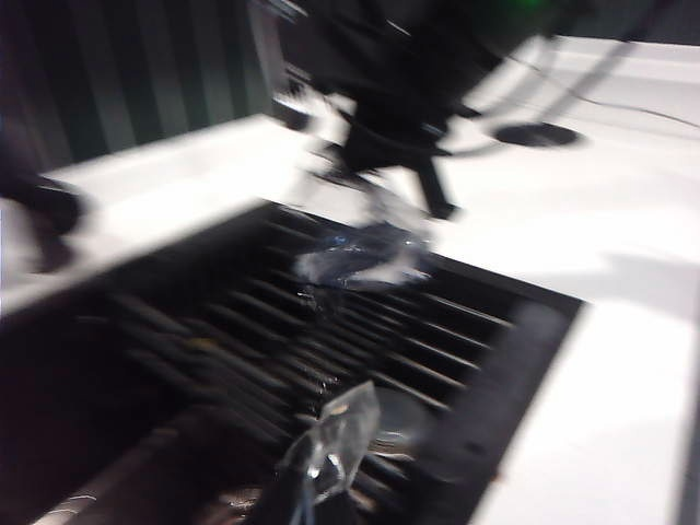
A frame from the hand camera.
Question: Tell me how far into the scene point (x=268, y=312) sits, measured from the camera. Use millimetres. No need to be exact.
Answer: About 536 mm

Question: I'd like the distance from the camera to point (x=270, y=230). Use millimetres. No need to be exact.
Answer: About 583 mm

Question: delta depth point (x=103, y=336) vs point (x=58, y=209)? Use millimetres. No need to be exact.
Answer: About 64 mm

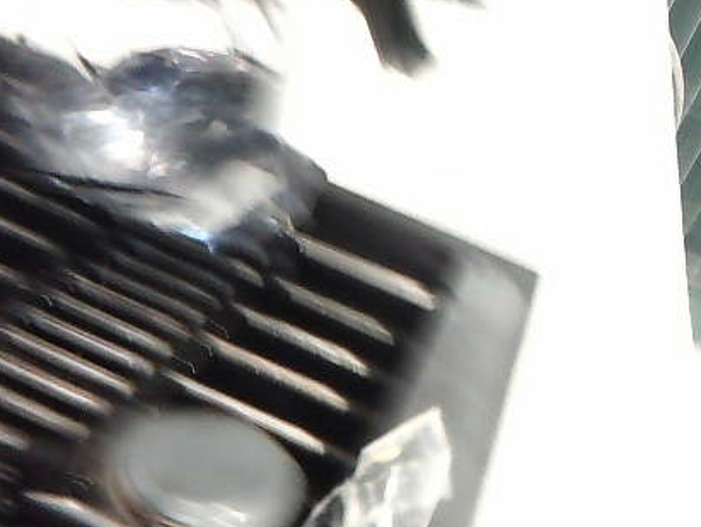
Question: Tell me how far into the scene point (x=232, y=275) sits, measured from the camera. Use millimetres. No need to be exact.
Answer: About 426 mm

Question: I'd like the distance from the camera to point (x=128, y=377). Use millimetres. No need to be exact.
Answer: About 360 mm

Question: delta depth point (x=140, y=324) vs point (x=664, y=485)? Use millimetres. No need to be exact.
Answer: About 82 mm

